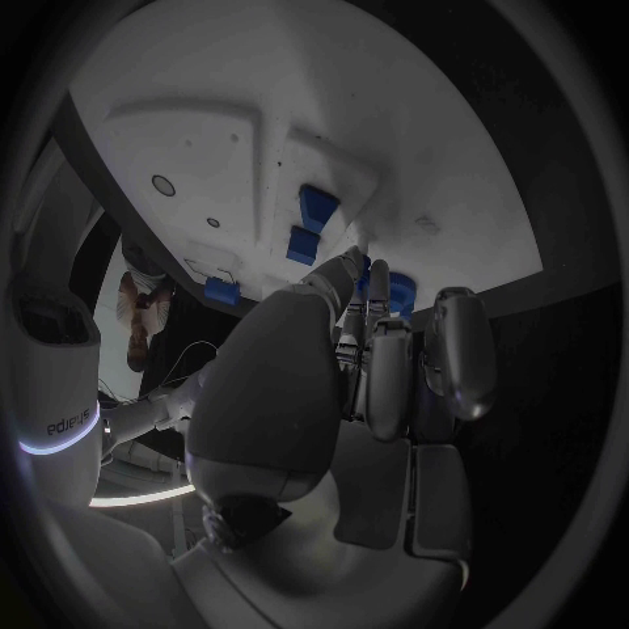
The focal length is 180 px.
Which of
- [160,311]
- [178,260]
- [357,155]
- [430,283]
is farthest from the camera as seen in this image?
[160,311]

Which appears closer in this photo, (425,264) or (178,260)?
(425,264)

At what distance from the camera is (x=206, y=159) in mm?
74

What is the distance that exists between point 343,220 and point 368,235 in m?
0.028

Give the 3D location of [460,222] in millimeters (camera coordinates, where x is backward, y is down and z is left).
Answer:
(-85, -48, -91)

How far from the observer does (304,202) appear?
88 mm

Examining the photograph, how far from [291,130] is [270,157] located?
2.1 centimetres

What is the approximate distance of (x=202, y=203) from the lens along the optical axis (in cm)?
10.8

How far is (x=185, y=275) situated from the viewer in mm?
338

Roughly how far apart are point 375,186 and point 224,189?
0.093 m

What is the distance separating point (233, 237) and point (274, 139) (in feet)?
0.304

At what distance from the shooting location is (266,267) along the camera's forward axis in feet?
0.696

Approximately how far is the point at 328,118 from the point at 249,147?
0.040 meters

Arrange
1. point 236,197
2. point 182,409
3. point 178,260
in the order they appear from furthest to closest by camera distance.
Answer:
point 182,409 → point 178,260 → point 236,197

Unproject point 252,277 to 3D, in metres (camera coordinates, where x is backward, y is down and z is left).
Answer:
(-0.248, -0.046, 0.095)

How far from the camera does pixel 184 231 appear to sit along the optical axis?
0.527ft

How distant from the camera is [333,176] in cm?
8.0

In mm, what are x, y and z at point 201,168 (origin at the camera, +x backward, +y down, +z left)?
(-79, -71, 70)

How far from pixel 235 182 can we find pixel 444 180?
4.70 inches

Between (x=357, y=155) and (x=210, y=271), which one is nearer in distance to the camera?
(x=357, y=155)

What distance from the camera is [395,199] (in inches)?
3.57

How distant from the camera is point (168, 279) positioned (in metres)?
1.113

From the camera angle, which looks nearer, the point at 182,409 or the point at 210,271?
the point at 210,271
